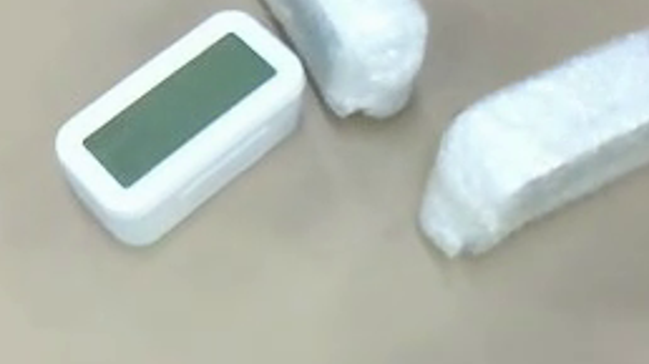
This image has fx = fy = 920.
Operator: Checking: how far is the white clock at (177, 121) from my camera right now, in meters? Round it. Number only.
Robot: 0.48
Operator: Give me the width of the white clock at (177, 121), please. Use meters. Round it. Number only.
Robot: 0.08
Operator: Need to know how long the white clock at (177, 121) is before moving on. Use meters. Round it. Number only.
Robot: 0.14
